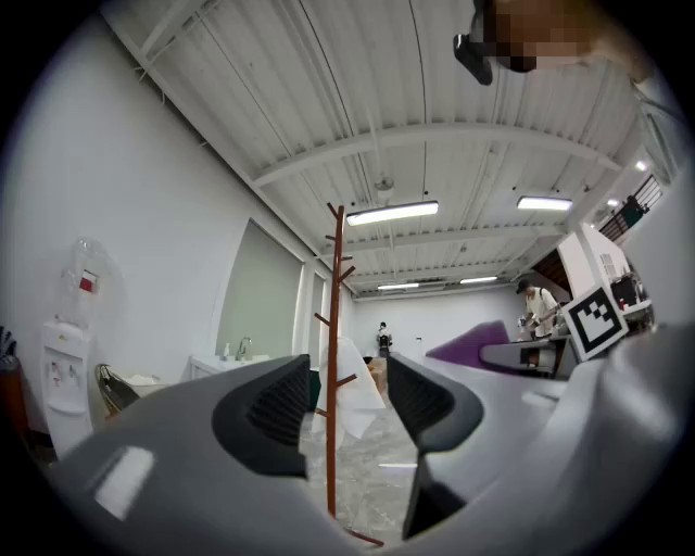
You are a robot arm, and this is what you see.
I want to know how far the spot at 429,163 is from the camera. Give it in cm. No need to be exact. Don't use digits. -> One hundred fifty-two centimetres.
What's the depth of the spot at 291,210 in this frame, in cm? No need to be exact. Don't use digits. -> Two hundred twenty-seven centimetres.
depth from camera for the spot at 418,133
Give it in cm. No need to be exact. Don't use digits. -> One hundred eight centimetres.
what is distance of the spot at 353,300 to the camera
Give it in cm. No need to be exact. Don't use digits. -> Five hundred seven centimetres.
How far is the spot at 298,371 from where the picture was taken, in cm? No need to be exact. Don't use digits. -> Eight centimetres.
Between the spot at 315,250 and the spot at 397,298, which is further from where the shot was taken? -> The spot at 397,298.
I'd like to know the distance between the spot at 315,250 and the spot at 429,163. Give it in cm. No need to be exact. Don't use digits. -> Two hundred twenty-eight centimetres.
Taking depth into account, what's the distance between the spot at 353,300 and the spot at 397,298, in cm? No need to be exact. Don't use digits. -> One hundred thirty-seven centimetres.
